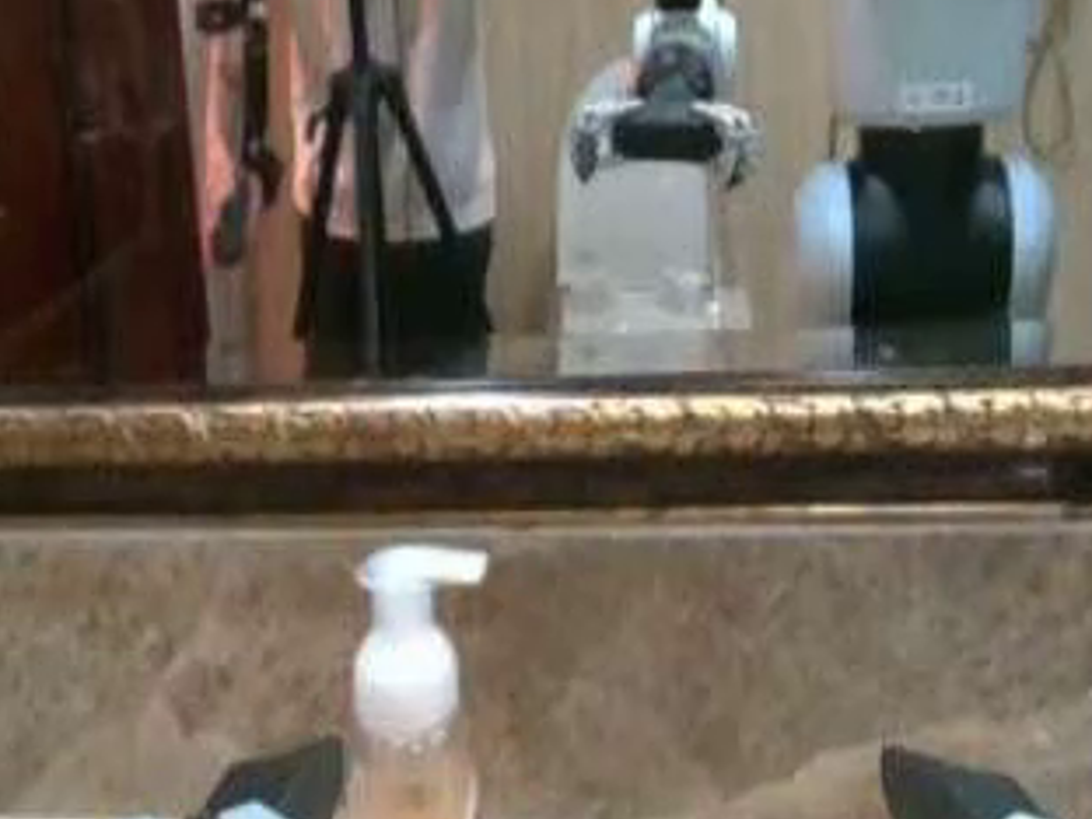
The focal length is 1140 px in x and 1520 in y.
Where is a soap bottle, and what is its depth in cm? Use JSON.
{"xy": [414, 789], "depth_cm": 44.3}
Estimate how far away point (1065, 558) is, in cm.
52.2
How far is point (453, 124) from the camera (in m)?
1.736
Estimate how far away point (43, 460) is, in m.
0.537
